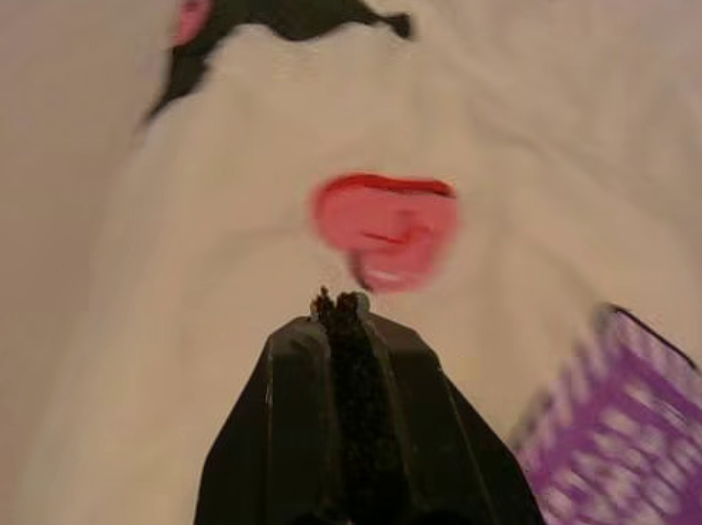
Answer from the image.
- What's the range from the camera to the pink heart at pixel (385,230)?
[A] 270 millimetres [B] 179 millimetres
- [A]
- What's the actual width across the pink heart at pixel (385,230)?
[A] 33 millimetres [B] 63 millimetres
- [B]
